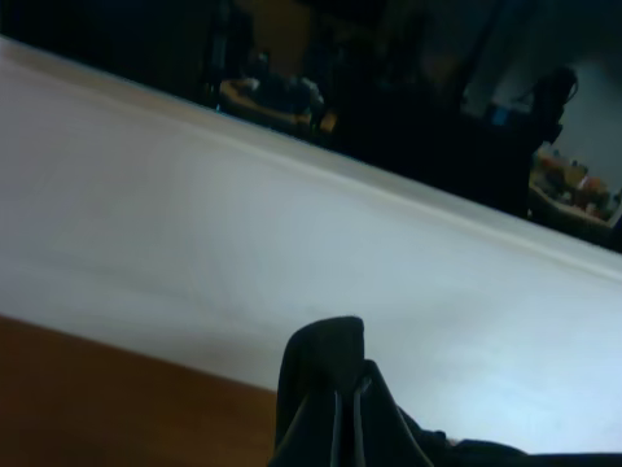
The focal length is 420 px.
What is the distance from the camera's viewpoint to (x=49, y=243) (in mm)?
604

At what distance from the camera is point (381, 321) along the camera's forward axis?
0.613m

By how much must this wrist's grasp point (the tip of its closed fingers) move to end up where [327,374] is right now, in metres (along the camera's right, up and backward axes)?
(-0.005, 0.006, 0.010)

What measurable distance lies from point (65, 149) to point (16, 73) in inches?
3.71

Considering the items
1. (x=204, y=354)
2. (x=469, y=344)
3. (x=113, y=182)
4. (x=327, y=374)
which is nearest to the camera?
(x=327, y=374)

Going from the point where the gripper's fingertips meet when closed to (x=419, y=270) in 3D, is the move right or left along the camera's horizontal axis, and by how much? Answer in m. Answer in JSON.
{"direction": "right", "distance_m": 0.142}

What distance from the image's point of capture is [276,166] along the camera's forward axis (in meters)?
0.530

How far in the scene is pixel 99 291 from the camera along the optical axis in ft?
2.071

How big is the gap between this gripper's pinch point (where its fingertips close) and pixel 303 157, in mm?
456

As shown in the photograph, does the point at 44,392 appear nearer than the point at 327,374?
No

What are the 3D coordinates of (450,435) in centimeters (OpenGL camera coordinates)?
(24.0, -34.7, -70.0)

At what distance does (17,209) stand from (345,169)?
0.432 metres

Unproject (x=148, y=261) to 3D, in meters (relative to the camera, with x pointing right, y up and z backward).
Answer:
(-0.222, -0.039, -0.604)

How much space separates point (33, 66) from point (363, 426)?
602 millimetres

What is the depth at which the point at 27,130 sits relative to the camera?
54.0 cm

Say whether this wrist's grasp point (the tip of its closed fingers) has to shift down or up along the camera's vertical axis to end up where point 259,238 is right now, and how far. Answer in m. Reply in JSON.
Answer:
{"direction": "up", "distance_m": 0.028}

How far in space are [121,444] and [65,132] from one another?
38.8 centimetres

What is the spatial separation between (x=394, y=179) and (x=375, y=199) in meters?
0.042

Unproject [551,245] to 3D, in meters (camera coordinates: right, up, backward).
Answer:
(0.332, -0.017, -0.549)

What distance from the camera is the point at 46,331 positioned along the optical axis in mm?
664

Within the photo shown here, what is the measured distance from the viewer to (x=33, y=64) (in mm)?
520

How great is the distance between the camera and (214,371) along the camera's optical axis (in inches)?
26.76

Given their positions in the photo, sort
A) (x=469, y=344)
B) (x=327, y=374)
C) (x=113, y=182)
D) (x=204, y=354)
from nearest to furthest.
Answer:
(x=327, y=374), (x=113, y=182), (x=469, y=344), (x=204, y=354)

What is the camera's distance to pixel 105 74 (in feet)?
1.742

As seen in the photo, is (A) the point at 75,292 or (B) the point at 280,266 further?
(A) the point at 75,292

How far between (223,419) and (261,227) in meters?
0.283
